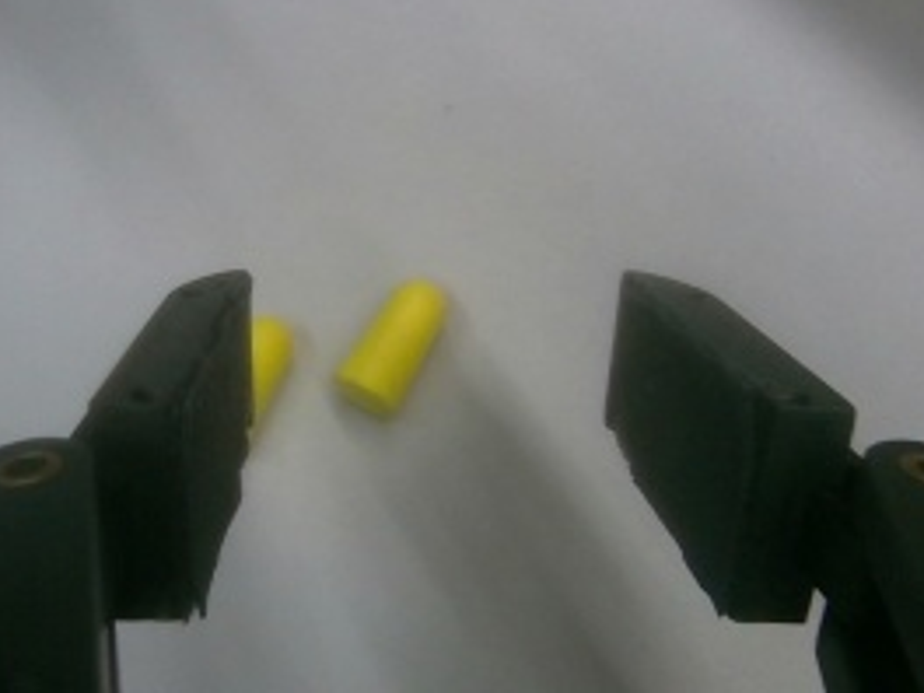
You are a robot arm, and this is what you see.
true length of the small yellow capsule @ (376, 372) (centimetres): 2.5
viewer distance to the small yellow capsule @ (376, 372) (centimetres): 12.8
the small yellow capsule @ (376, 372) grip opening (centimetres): 1.1
